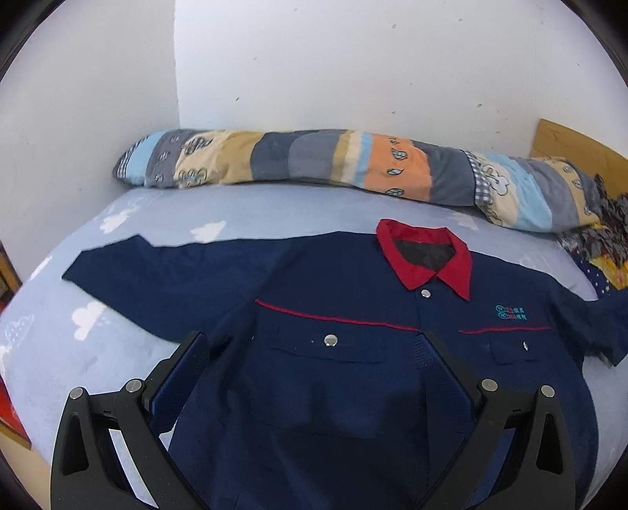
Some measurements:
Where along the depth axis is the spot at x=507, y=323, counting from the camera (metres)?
0.260
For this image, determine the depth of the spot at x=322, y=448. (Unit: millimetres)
169
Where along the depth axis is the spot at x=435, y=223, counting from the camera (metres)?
0.510
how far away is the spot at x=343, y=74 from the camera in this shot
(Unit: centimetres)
83.6
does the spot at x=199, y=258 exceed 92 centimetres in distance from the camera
No
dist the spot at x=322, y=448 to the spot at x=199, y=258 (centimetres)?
34.5
